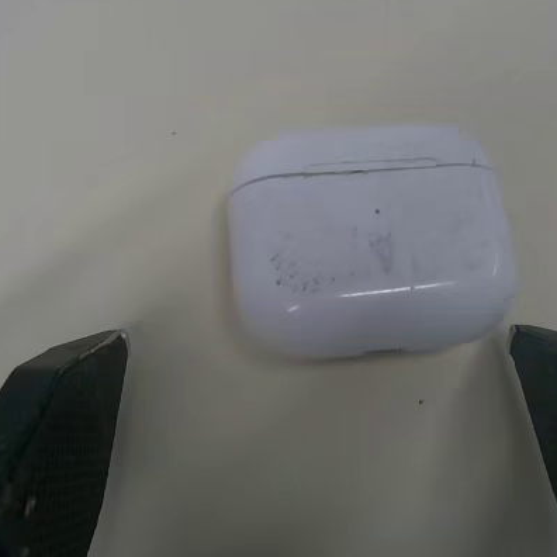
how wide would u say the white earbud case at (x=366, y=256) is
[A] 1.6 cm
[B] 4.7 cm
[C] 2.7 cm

[B]

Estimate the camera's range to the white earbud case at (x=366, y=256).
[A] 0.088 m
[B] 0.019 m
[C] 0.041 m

[A]

